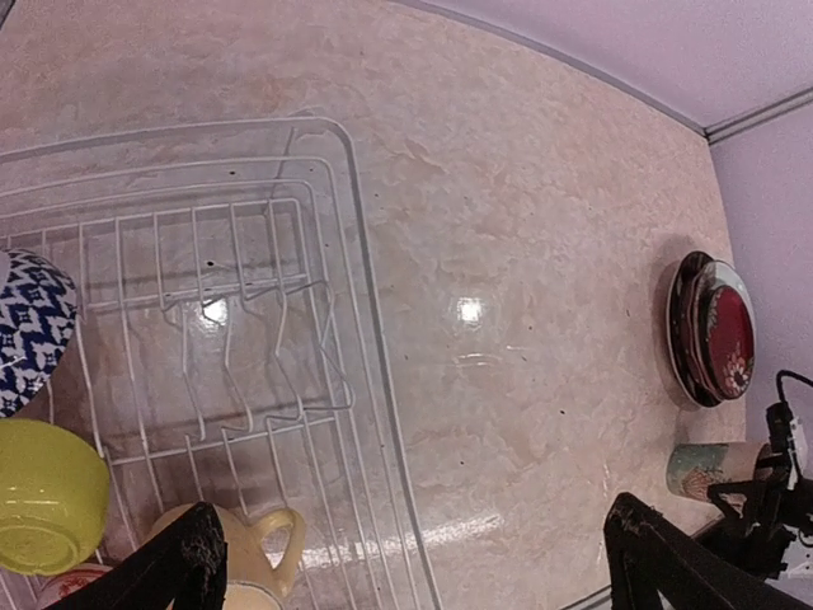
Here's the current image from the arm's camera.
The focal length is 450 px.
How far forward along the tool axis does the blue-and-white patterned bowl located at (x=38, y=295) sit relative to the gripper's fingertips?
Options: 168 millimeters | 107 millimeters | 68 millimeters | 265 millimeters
107 millimeters
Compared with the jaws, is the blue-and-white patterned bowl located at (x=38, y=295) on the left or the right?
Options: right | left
left
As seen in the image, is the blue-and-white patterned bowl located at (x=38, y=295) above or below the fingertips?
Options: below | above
above
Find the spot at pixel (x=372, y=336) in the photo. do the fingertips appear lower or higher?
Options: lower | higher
lower
